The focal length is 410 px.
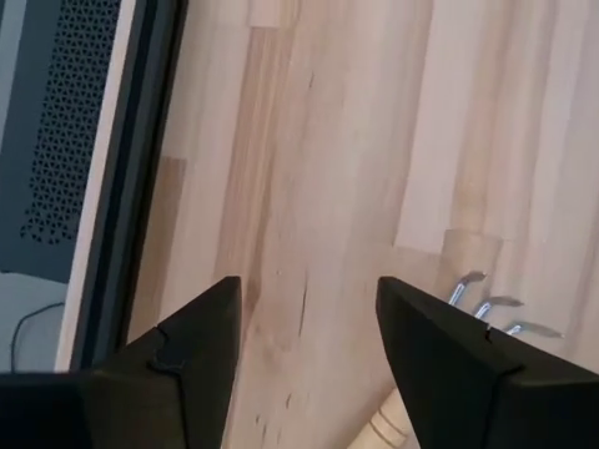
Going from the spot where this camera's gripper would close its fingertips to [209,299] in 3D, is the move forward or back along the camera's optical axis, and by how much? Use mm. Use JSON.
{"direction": "back", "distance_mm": 21}

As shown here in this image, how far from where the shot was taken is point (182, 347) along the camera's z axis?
0.07m

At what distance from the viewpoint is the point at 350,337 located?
0.20 m

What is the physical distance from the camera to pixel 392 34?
20.9 cm

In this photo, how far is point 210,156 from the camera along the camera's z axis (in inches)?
8.51

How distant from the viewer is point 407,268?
0.666 ft

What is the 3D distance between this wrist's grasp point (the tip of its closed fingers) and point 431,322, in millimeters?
39

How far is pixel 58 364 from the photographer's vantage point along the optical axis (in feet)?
0.68

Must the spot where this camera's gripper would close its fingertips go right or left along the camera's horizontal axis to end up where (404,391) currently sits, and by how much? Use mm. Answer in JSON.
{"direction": "right", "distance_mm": 20}

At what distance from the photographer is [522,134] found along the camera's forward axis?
20.0 centimetres

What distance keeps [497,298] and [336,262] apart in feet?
0.26

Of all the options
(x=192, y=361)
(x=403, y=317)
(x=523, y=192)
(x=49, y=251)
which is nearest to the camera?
(x=192, y=361)

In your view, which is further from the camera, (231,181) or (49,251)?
(49,251)

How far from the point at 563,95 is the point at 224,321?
20.0 cm

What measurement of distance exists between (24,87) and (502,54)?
1.478 ft

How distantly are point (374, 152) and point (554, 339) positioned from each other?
122 mm

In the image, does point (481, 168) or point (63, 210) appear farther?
point (63, 210)

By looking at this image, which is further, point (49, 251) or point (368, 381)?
point (49, 251)

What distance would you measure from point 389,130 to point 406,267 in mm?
69

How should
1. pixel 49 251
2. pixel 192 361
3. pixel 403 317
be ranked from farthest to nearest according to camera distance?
pixel 49 251 > pixel 403 317 > pixel 192 361

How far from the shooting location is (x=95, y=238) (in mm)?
204

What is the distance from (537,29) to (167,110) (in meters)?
0.19

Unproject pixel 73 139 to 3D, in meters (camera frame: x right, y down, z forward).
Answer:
(-0.235, -0.088, 0.403)

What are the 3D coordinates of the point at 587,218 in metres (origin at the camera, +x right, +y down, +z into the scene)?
(0.134, -0.003, 0.196)

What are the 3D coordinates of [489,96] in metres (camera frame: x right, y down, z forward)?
(0.093, -0.062, 0.203)

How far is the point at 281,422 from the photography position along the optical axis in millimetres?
206

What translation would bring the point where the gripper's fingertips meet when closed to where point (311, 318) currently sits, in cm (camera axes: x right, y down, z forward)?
(0.2, 2.8, 9.7)
